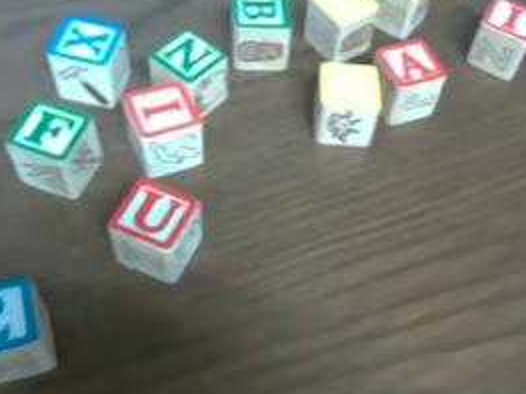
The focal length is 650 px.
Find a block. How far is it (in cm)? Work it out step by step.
Position in the image: (411, 73)
Endpoints: (408, 41), (420, 118)
Apparent span = sqrt((420 - 408)**2 + (118 - 41)**2) = 78 px
True span ~ 4.1 cm
Depth = focal length * true span / apparent span = 650 * 4.1 / 78 = 34.2 cm
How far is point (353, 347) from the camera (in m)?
0.295
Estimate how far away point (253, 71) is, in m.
0.367
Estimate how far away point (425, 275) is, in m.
0.318
